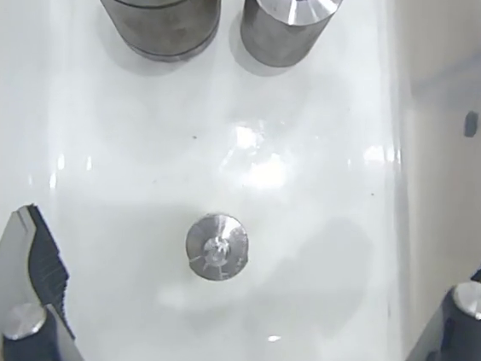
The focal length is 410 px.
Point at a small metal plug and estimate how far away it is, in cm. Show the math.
Position in the image: (218, 248)
Edges: (217, 213), (217, 281)
Apparent span = 281 - 213 = 68 px
Real span ≈ 2.5 cm
Depth = focal length * real span / apparent span = 410 * 2.5 / 68 = 15.1 cm
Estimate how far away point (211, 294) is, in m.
0.199
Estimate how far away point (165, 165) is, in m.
0.198
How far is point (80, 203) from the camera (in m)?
0.192
